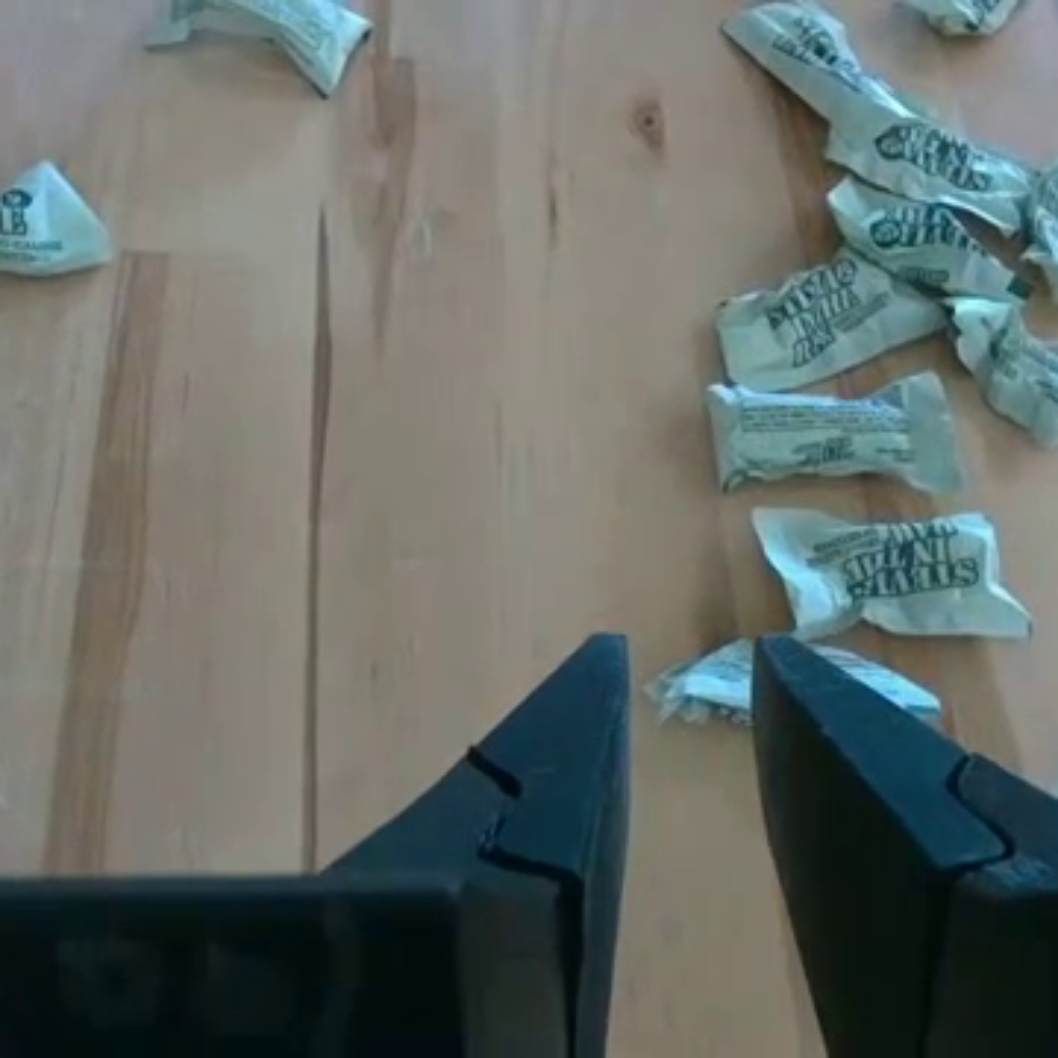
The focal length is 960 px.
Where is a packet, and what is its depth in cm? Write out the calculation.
Pixel: (897, 574)
Opposite edges: (891, 524), (891, 630)
Size in pixels = 630 − 524 = 106 px
True size ≈ 2.3 cm
Depth = focal length × true size / size in pixels = 960 × 2.3 / 106 = 20.8 cm
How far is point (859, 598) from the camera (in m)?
0.200
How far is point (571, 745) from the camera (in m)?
0.077
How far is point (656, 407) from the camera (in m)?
0.219
